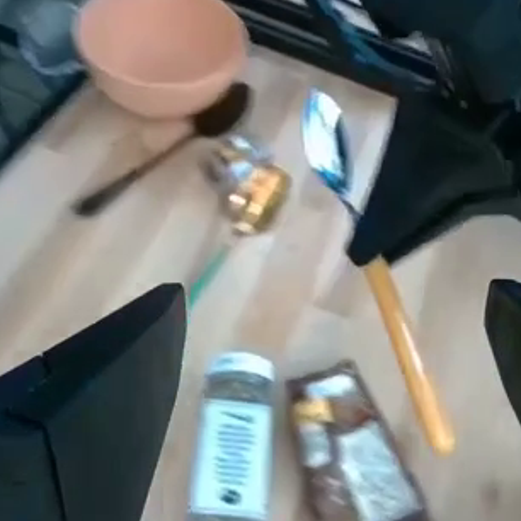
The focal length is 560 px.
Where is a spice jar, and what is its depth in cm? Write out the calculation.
Pixel: (234, 458)
Opposite edges: (199, 438), (271, 444)
Span in the image = √((271 − 199)² + (444 − 438)²) = 72 px
Real span ≈ 4.3 cm
Distance = focal length × real span / span in the image = 560 × 4.3 / 72 = 33.4 cm
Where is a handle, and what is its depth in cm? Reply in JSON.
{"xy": [377, 271], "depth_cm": 25.7}
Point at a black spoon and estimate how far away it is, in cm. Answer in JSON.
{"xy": [222, 116], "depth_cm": 53.2}
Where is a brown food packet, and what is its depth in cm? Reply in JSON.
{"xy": [365, 494], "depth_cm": 36.3}
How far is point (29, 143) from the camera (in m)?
0.487
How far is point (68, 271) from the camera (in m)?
0.423
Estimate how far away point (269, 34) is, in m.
0.617
